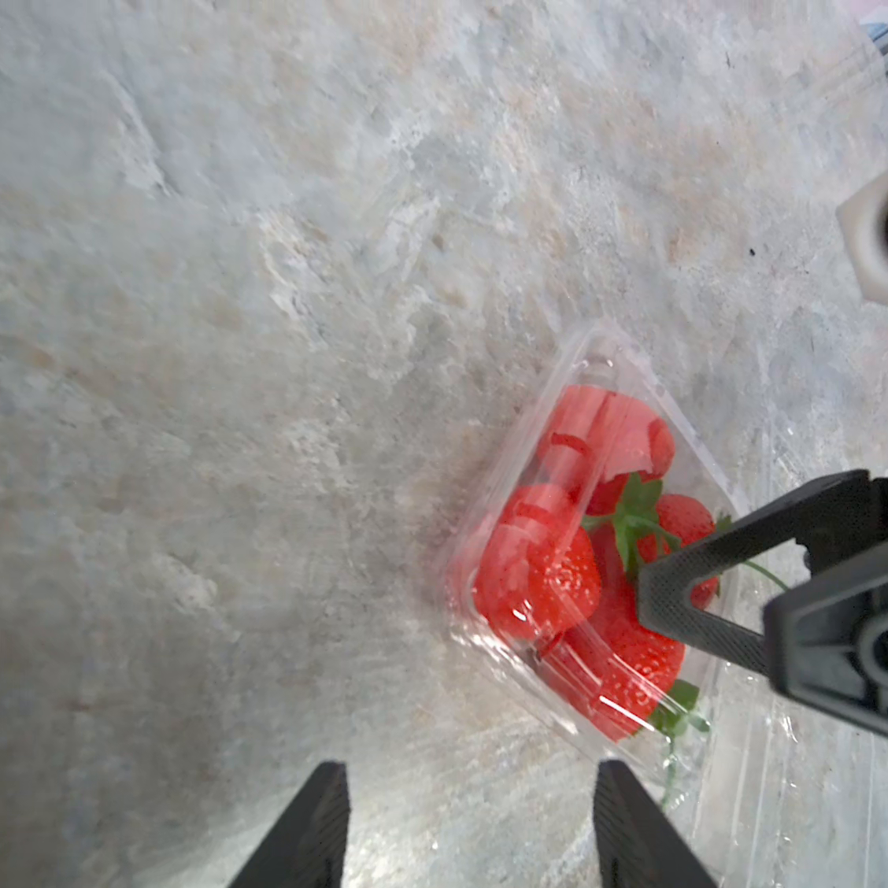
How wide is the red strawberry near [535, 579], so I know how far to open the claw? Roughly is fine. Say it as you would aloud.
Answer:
three centimetres
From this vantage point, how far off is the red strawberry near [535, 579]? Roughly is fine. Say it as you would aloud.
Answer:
fourteen centimetres
